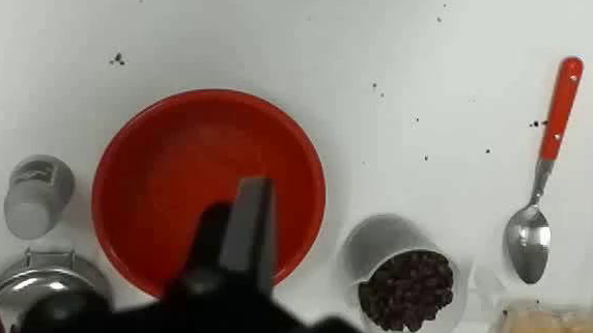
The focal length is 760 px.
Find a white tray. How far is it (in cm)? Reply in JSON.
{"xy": [294, 5], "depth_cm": 56.9}
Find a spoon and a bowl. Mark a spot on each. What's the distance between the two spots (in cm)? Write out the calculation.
Spoon: at (542, 172), depth ≈ 64.1 cm
Bowl: at (200, 162), depth ≈ 57.7 cm
Difference in the image plane ≈ 27.7 cm
Depth difference = 64.1 - 57.7 = 6.4 cm
Straight-line distance = √(difference in the image plane² + depth difference²) = √(27.7² + 6.4²) = 28.4 cm
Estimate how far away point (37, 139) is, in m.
0.557
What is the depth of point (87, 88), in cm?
55.4
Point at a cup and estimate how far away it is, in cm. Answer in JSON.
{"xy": [389, 244], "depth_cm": 61.6}
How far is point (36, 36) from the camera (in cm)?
53.9
